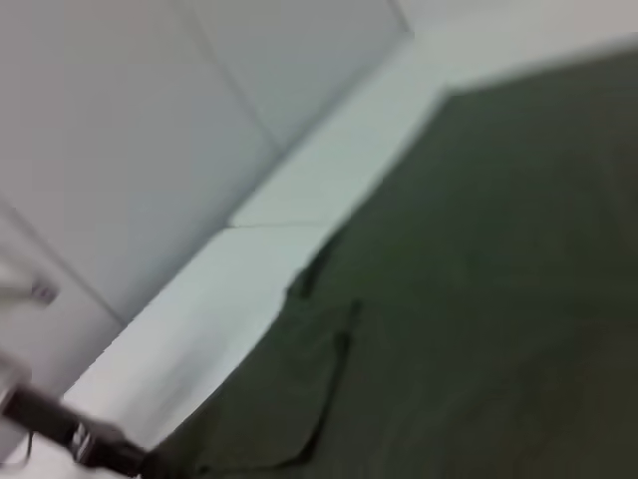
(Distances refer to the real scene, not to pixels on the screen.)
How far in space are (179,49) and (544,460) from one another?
32.49 inches

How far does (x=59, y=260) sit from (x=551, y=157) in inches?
26.95

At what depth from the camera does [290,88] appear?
42.62 inches

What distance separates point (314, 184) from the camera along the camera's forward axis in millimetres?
904

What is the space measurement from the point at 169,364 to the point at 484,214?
15.92 inches

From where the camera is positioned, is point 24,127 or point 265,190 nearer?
point 24,127

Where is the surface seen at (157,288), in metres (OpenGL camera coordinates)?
(-0.269, -0.077, -0.971)

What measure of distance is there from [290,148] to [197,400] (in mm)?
580

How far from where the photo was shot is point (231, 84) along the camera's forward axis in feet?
3.34

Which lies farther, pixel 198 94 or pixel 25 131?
pixel 198 94

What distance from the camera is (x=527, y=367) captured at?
1.337 feet

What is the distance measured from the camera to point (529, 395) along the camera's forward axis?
1.281 feet

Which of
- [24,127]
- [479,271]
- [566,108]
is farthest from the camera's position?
[24,127]

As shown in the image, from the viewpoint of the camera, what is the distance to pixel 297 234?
31.40 inches

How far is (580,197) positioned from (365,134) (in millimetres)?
474

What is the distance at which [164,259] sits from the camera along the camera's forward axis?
0.98 m

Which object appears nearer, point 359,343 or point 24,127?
point 359,343

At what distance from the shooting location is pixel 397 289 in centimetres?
56.3

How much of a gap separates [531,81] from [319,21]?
47.9 centimetres

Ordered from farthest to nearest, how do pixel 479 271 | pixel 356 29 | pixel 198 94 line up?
pixel 356 29
pixel 198 94
pixel 479 271

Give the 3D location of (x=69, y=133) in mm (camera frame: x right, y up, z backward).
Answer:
(-369, 156, -880)

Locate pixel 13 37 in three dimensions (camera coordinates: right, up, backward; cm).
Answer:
(-42.3, 27.7, -82.7)

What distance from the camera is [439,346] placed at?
0.47m
